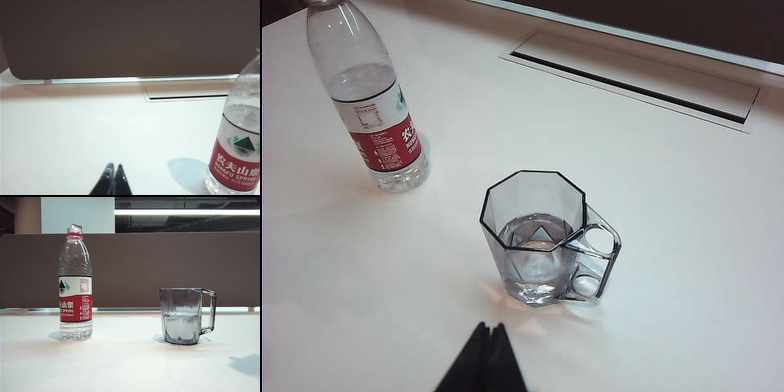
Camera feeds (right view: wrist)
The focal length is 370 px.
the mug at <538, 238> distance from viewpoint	34.3 cm.
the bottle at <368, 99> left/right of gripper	Left.
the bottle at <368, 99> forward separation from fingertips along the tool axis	26.4 cm.
